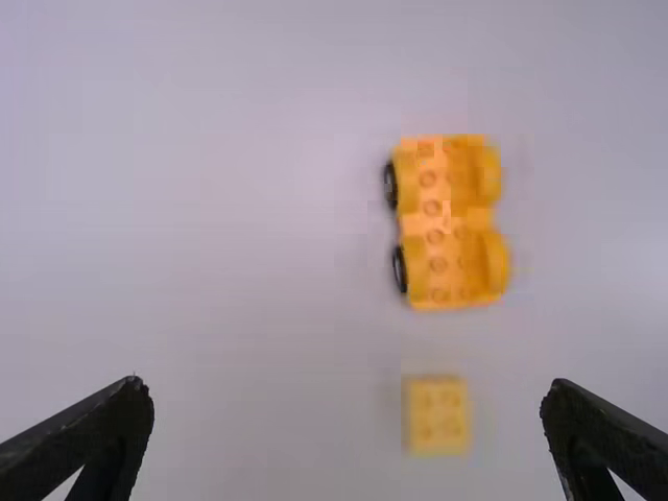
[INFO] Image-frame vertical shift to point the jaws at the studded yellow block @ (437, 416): down
